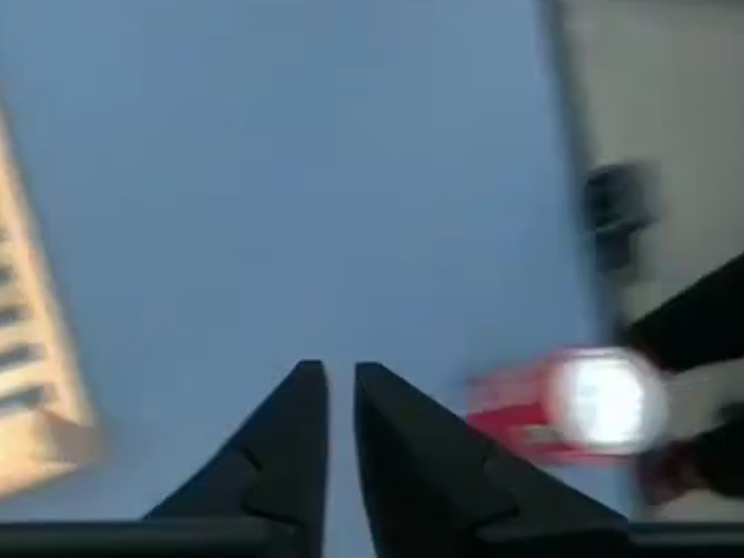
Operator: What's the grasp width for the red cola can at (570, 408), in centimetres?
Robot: My estimate is 5.7 centimetres.
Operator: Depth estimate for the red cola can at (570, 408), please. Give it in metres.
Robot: 0.329 metres or so.
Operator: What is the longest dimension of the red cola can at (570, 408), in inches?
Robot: Roughly 4.5 inches at its longest.
